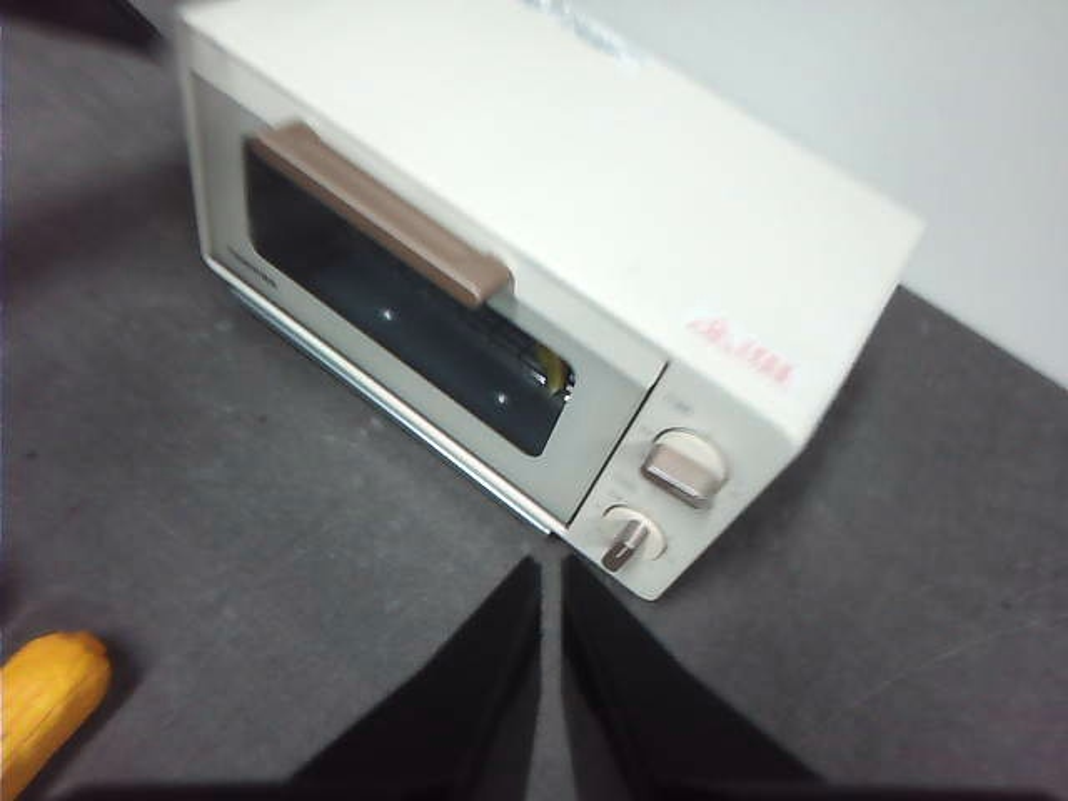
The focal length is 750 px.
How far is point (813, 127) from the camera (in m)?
0.695
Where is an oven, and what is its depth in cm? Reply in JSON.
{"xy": [549, 201], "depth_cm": 34.6}
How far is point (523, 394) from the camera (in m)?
0.393
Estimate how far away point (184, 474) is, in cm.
43.5
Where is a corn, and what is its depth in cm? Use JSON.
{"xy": [40, 700], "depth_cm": 31.9}
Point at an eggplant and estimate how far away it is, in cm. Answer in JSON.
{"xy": [546, 376], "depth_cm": 37.3}
